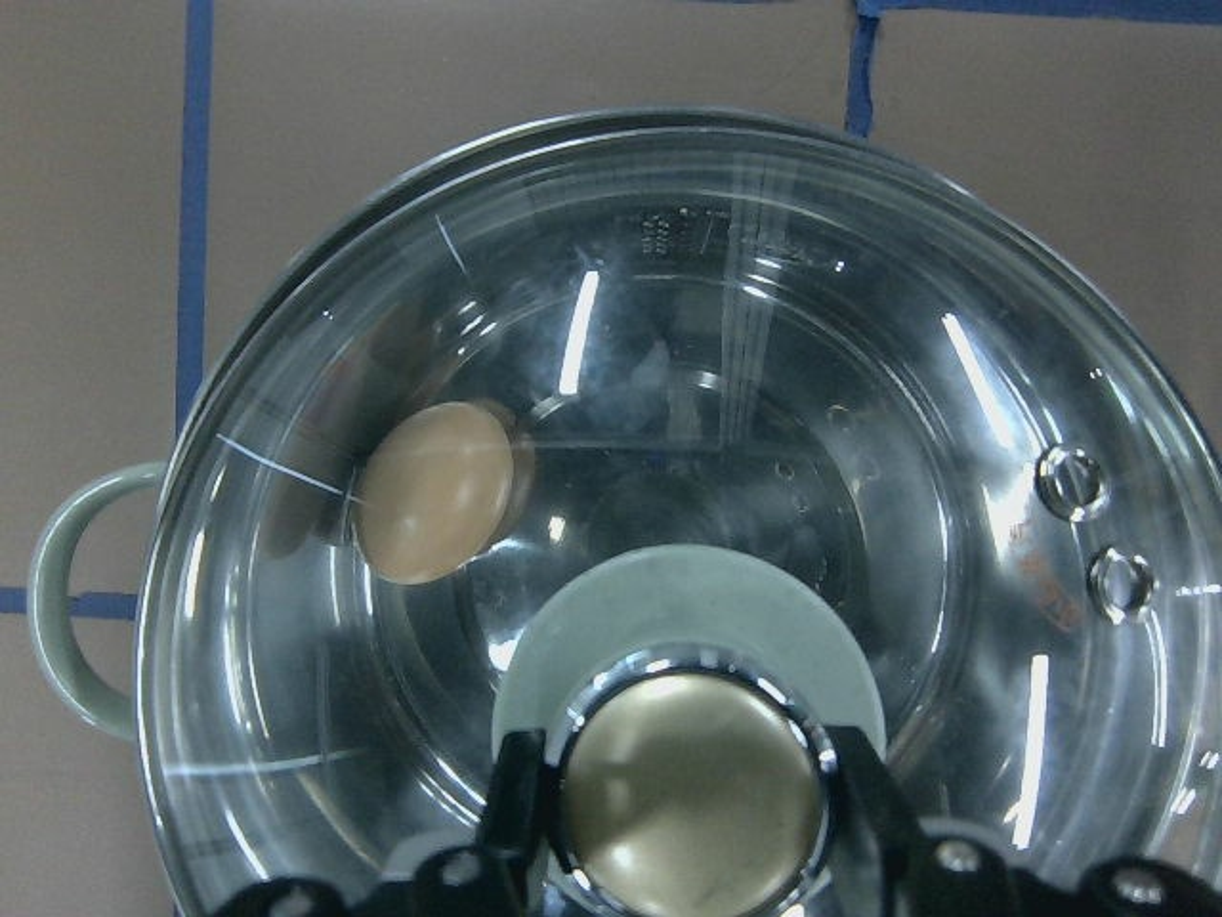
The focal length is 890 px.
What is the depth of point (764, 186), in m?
0.21
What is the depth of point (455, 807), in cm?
27.1
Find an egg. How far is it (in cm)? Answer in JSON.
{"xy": [436, 490], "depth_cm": 25.8}
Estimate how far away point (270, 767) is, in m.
0.22
